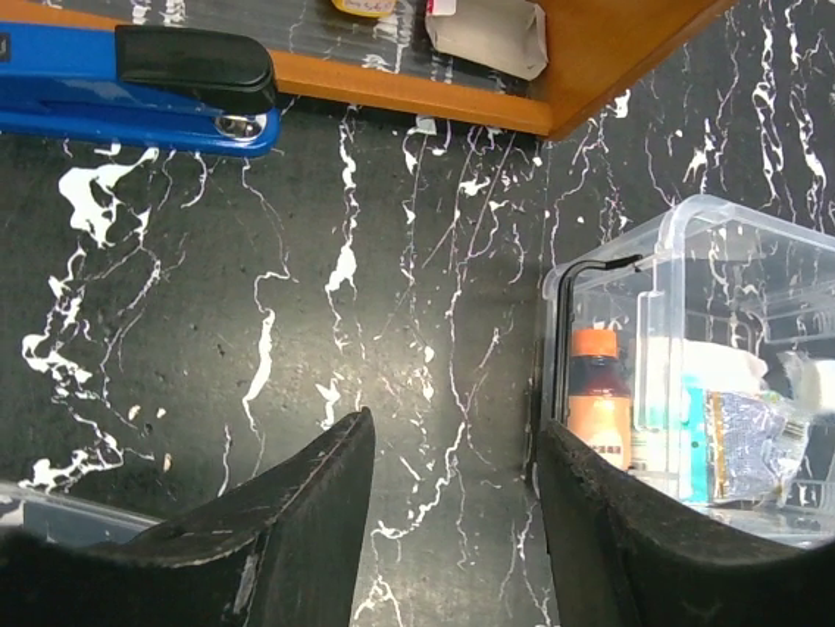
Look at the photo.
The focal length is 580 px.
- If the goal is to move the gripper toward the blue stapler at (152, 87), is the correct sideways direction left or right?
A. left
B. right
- A. left
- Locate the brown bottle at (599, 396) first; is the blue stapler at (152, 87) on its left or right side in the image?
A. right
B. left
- B. left
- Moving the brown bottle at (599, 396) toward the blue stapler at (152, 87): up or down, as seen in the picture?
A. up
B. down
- A. up
